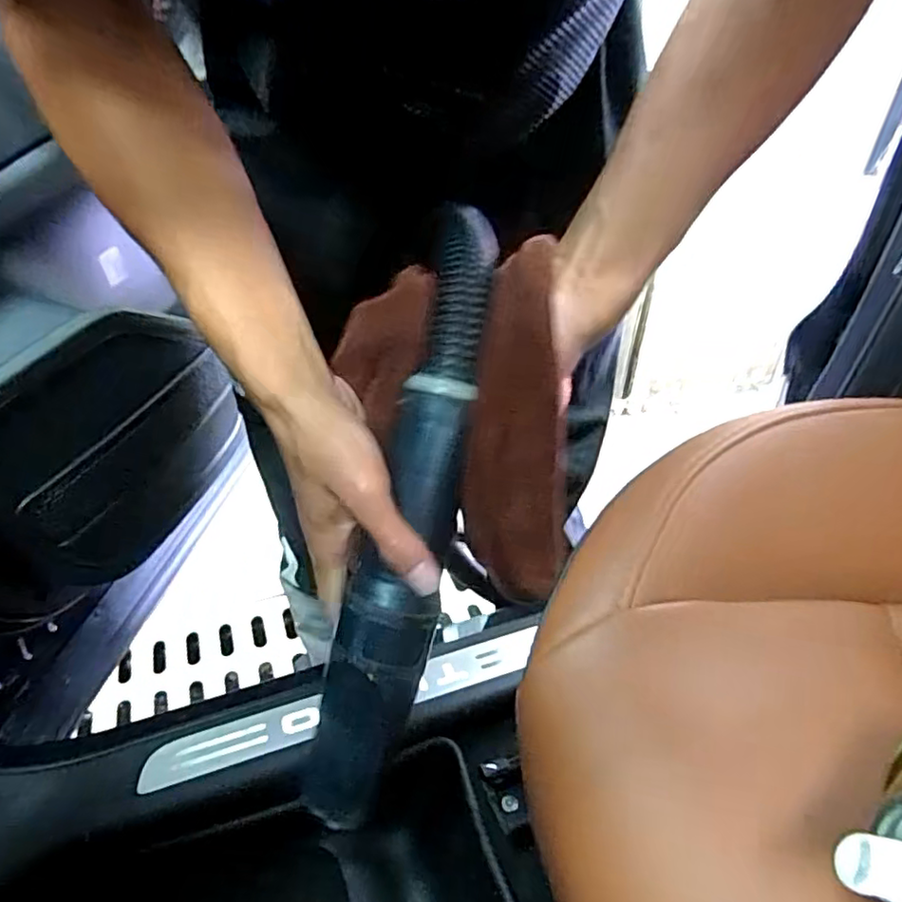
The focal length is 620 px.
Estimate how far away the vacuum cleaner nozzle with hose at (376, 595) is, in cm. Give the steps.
Edge pixels: (486, 222), (337, 831)
Real size ≈ 36.1 cm
Size in the image = √((486 - 337)² + (831 - 222)²) = 627 px
Depth = focal length · real size / size in the image = 620 · 36.1 / 627 = 35.7 cm
